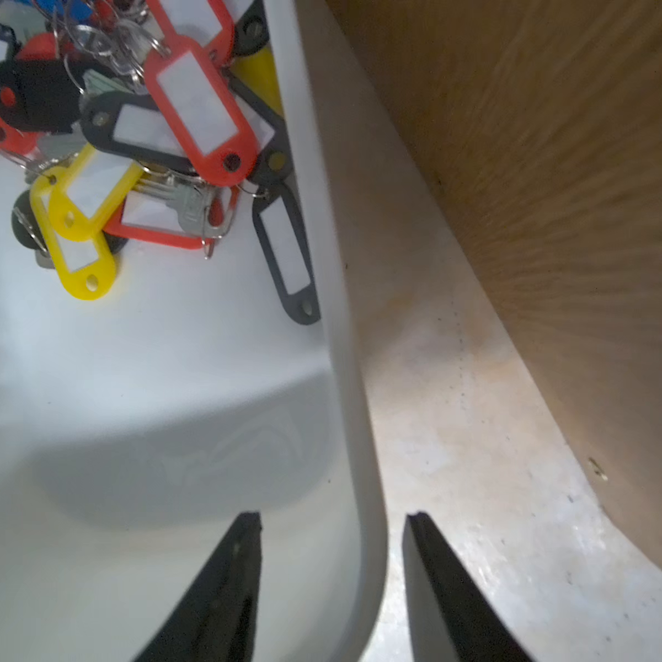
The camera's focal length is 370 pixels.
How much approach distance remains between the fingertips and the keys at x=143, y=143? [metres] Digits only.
0.072
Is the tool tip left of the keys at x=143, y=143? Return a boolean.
false
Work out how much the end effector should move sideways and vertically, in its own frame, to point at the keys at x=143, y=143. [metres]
left: 0.059; up: 0.083
